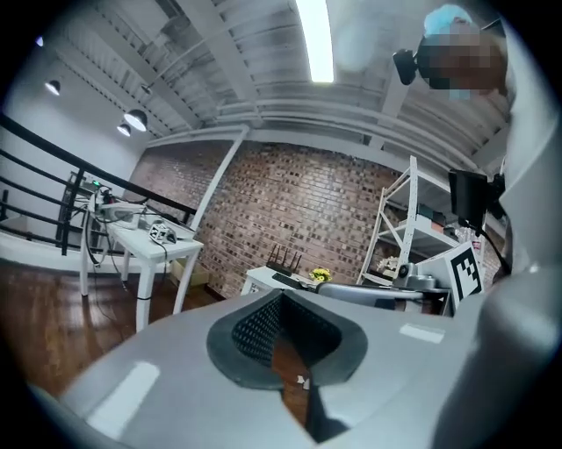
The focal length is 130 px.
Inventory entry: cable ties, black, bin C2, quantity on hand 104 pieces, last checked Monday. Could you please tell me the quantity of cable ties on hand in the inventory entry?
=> The entry lists 104 pieces on hand.
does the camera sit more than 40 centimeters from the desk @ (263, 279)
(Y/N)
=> Y
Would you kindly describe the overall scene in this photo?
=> This is a wide, fisheye view of an indoor workspace with a brick wall, a wooden floor and a white ceiling with exposed beams and pipes. White tables hold cables and equipment, and there is a white shelving unit toward the right. A person with a blurred face is partly visible at the upper right, and a large grey surface fills the foreground.
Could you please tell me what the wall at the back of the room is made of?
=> The back wall is made of brick.
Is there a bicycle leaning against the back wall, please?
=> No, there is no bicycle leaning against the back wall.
